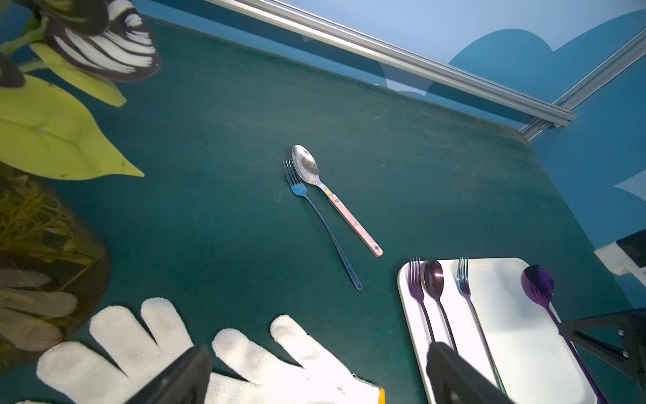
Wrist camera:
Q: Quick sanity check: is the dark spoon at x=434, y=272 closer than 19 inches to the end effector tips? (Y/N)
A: Y
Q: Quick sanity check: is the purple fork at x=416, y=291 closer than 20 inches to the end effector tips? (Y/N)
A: Y
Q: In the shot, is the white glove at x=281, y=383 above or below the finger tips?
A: below
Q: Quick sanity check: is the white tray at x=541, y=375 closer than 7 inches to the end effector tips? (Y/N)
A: N
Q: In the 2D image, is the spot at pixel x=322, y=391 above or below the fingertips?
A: below
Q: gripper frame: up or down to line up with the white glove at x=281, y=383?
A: down
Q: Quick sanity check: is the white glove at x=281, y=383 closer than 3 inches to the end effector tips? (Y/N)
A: N
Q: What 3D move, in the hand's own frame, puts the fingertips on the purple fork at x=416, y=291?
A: right by 5.5 inches, down by 6.0 inches and forward by 7.2 inches
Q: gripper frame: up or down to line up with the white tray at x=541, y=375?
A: down
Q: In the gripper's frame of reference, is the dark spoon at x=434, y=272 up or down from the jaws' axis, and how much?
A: down by 5.3 inches
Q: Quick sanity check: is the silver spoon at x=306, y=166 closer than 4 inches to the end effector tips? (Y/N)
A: N
